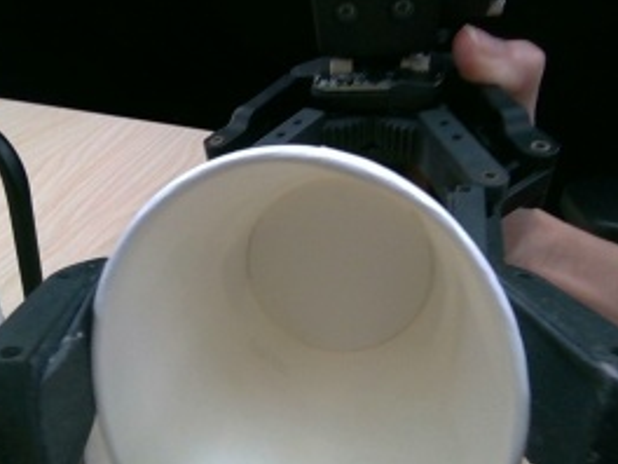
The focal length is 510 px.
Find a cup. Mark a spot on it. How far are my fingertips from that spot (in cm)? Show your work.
Where the fingertips would meet: at (279, 291), depth: about 11.4 cm
Cup: at (310, 359), depth: about 12.1 cm
Forward = object depth - fingertip depth = 12.1 - 11.4 = 0.7 cm
Right of the fingertips: about 0.8 cm
Down from the fingertips: about 1.7 cm
Distance = sqrt(forward^2 + right^2 + down^2) = sqrt(0.7^2 + 0.8^2 + 1.7^2) = 2.0 cm
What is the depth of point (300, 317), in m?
0.123
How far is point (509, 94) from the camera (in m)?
0.185
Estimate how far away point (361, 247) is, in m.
0.109
